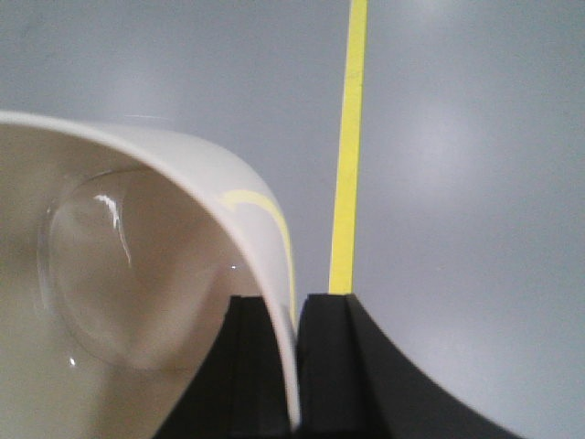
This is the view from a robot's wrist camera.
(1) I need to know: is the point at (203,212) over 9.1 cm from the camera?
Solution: yes
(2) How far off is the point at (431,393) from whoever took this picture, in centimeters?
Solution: 7.4 cm
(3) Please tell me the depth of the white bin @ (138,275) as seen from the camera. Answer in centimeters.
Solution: 19.7 cm
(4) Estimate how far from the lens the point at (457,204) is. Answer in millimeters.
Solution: 1208 mm
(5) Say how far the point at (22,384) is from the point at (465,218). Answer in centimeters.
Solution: 116.6 cm
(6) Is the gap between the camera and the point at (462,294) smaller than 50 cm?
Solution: no
